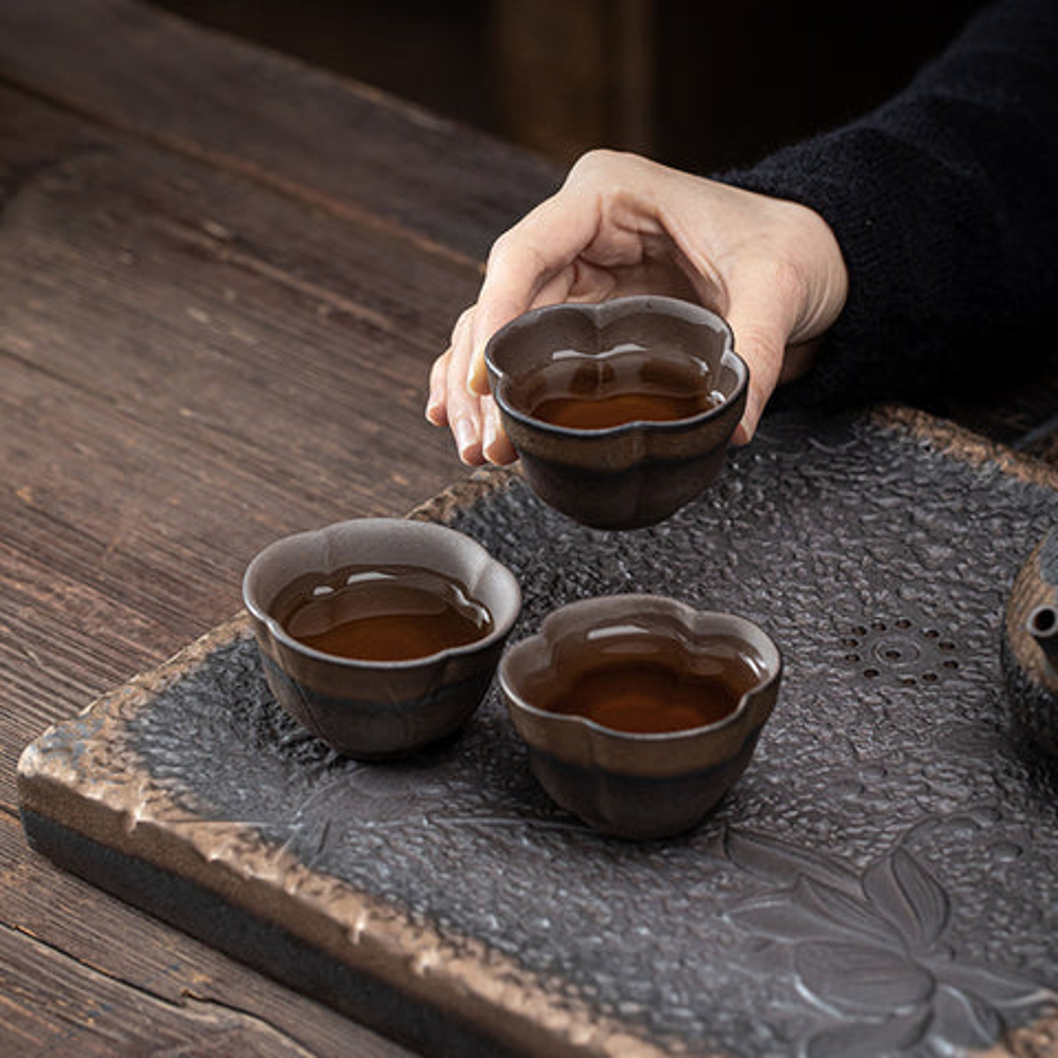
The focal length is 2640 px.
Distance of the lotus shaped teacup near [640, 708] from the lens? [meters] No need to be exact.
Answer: around 0.68 m
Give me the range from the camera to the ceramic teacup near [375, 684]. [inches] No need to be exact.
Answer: around 27 in
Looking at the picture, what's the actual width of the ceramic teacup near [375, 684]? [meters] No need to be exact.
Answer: around 0.06 m
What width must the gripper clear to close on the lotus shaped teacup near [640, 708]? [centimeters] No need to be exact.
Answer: around 7 cm
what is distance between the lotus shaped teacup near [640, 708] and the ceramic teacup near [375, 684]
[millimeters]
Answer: around 68 mm
